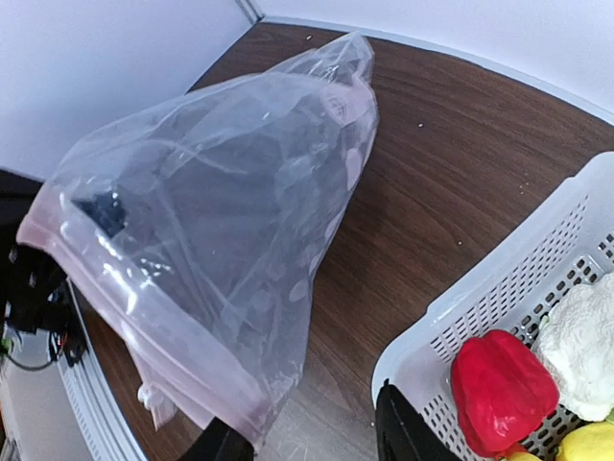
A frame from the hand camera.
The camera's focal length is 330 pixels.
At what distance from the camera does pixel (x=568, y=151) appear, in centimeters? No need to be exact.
28
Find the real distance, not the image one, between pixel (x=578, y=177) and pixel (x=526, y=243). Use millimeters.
67
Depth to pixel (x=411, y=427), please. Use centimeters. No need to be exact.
7
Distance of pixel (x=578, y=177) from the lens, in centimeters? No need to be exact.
17
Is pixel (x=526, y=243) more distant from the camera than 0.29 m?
No.
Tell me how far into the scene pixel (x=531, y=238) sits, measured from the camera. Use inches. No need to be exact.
7
